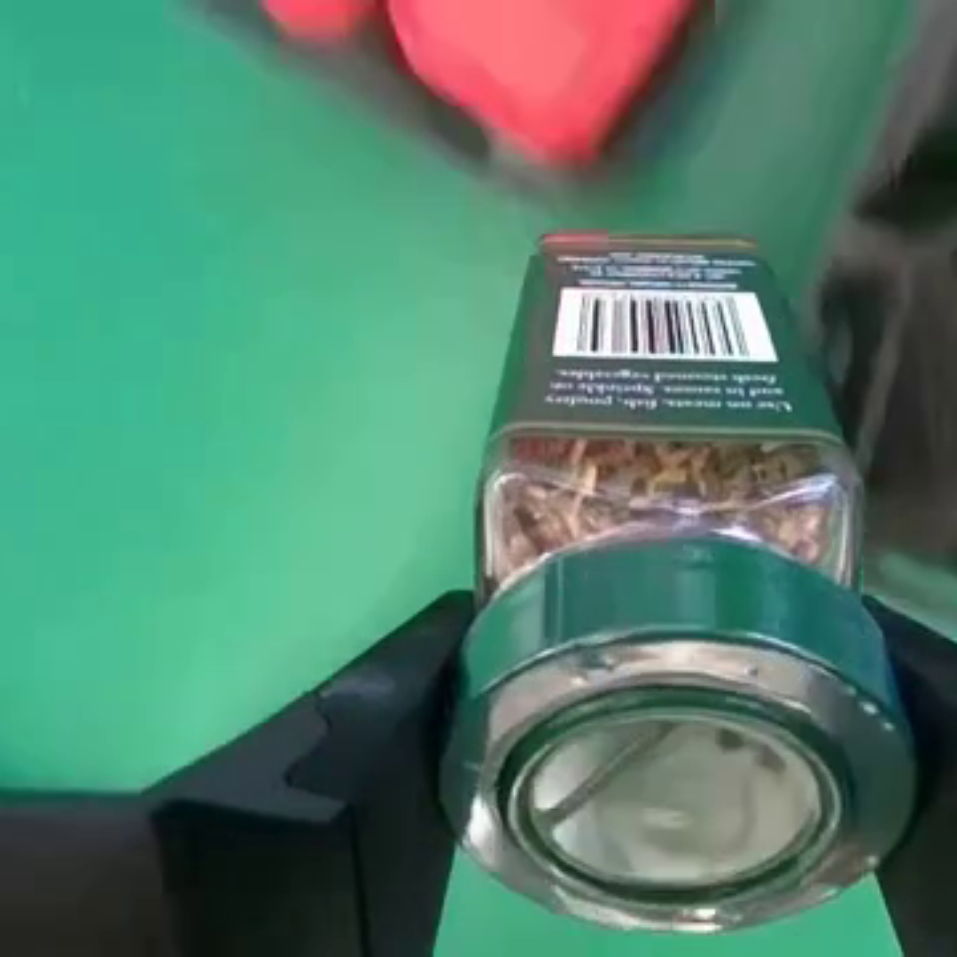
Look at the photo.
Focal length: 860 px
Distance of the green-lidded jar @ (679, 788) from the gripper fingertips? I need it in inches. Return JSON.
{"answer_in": 1.3}

